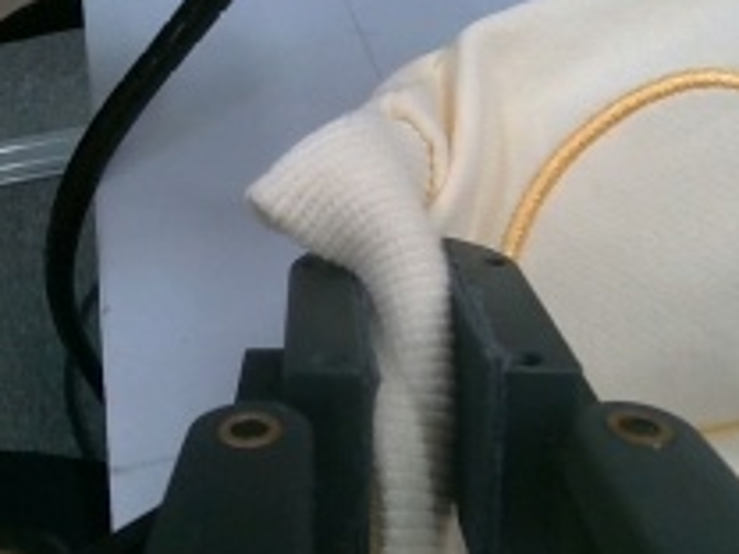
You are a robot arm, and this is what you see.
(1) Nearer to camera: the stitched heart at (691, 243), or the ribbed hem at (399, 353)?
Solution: I'd say the ribbed hem.
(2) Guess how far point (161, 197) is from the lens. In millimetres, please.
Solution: Looks like 249 millimetres.
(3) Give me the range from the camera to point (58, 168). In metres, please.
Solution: Depth: 1.137 metres.
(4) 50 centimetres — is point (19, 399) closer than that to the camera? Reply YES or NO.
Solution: NO
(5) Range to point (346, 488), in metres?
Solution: Estimated at 0.081 metres.
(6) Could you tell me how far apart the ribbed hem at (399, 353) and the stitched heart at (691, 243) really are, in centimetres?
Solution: Roughly 10.2 centimetres.
